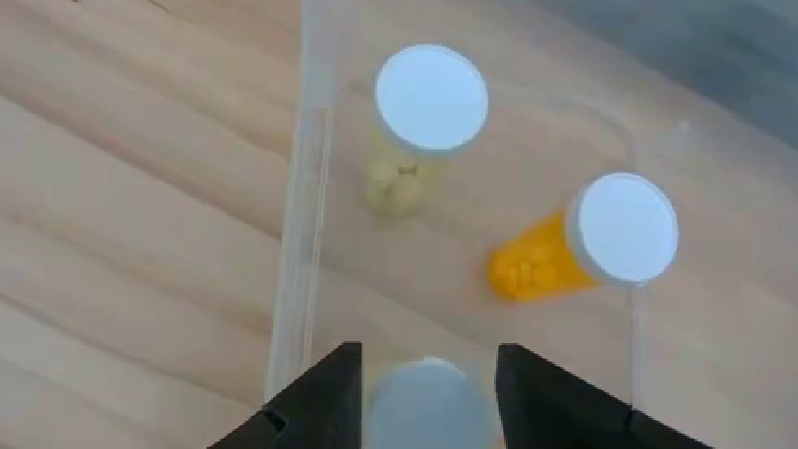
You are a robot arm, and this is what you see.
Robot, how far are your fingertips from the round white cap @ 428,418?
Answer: I estimate 1.4cm.
